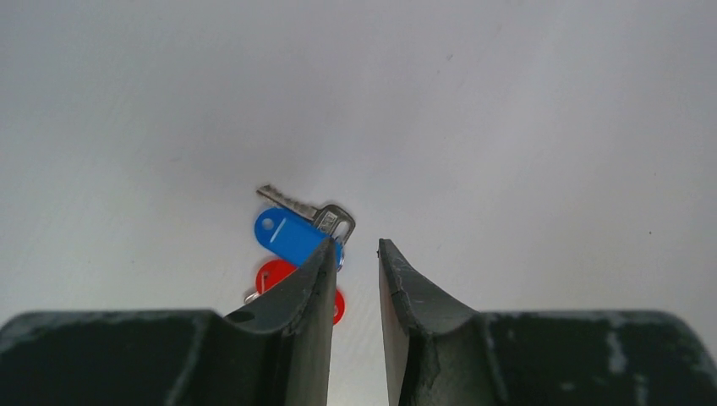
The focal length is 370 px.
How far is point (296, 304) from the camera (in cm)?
8.2
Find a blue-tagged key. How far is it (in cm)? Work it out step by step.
Pixel: (287, 236)
Opposite edges: (275, 253), (299, 217)
Apparent span = √((299 − 275)² + (253 − 217)²) = 43 px
Actual span ≈ 2.2 cm
Depth = focal length × actual span / apparent span = 370 × 2.2 / 43 = 18.9 cm
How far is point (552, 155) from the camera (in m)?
0.209
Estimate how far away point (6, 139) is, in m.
0.168
